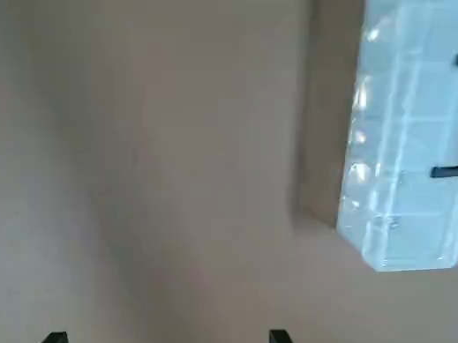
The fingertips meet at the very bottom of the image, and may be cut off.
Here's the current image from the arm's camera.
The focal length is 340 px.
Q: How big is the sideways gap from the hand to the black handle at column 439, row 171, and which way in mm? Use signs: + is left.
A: -305
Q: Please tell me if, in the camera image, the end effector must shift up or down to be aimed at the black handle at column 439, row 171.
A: up
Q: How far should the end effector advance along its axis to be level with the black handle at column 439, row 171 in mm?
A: 260
